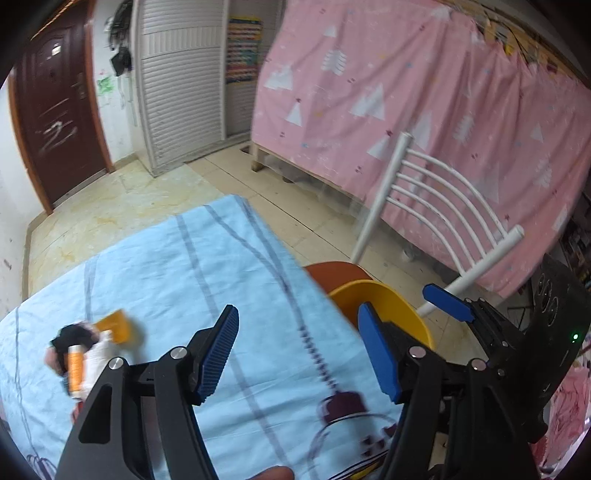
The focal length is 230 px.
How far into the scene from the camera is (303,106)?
115.6 centimetres

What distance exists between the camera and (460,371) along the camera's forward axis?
6.2 cm

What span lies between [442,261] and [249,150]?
6.027 feet

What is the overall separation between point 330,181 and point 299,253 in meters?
0.47

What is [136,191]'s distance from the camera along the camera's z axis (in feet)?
4.76

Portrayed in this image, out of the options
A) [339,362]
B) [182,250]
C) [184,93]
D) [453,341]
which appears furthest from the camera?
[184,93]

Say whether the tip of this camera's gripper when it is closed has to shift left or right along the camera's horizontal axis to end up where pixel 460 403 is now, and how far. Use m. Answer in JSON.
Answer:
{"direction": "right", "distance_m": 0.059}

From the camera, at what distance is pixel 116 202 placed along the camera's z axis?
1347mm

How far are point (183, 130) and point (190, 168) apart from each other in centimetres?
34.7

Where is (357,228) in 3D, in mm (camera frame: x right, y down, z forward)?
(361, -140, 1318)

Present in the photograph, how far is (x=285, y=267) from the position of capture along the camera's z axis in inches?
10.66

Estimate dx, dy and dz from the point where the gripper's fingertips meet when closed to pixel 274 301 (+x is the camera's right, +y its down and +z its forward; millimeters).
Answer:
(-24, 20, 112)

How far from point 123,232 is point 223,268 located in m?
1.42

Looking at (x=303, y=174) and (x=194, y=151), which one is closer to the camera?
(x=303, y=174)

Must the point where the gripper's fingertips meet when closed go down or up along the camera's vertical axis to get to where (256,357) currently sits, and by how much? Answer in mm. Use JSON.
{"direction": "down", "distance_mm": 67}

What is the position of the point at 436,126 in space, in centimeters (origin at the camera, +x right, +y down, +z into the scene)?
(66.0, -59.1, 79.8)

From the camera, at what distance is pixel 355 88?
3.163 ft

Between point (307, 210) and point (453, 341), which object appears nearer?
point (453, 341)

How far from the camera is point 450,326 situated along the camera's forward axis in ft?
3.53

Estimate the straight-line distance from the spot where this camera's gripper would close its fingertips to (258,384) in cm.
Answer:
10.8

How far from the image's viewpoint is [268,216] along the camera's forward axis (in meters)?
1.43

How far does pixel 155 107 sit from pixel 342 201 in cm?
154.0

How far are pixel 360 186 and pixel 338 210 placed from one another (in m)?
0.26

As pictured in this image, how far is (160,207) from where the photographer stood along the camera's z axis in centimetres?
136.8

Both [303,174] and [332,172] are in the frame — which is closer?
[332,172]

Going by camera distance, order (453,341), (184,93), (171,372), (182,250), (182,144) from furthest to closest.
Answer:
1. (182,144)
2. (184,93)
3. (453,341)
4. (182,250)
5. (171,372)

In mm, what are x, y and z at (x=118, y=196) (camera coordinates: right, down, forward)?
(-1468, -454, 1395)
